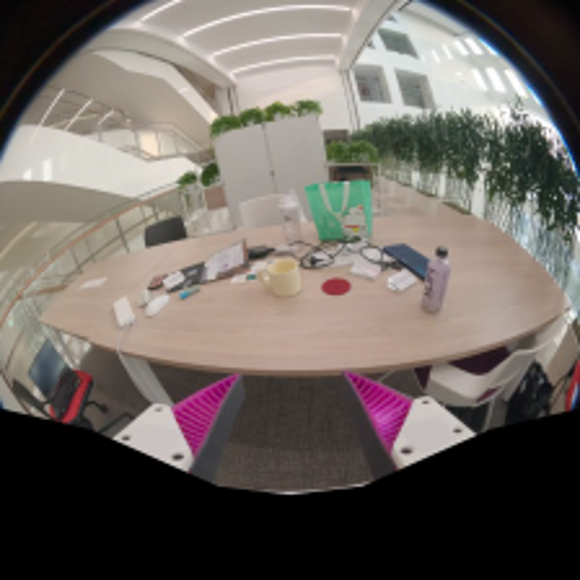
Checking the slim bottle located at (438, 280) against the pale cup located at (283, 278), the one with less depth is the slim bottle.
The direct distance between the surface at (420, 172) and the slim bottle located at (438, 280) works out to 12.9 ft.
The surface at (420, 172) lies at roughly 10.4 ft from the camera.
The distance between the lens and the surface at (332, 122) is 18.3 ft.
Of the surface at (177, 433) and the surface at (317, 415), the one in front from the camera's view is the surface at (177, 433).
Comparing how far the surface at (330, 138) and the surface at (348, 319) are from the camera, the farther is the surface at (330, 138).
